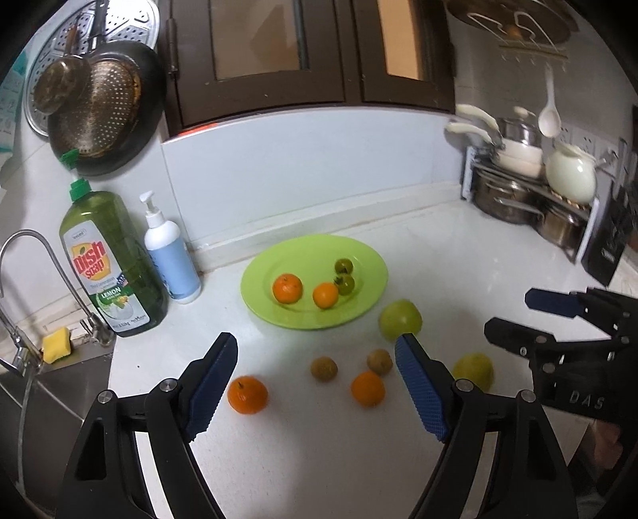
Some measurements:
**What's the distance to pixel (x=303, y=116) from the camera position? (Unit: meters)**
around 0.366m

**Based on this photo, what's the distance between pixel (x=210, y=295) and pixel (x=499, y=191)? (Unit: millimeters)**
around 686mm

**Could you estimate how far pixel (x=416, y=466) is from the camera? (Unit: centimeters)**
around 15.4cm

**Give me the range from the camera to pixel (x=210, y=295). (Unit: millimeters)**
around 376mm

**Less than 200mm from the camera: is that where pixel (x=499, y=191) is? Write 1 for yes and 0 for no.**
0

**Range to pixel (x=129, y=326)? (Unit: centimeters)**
around 29.1cm

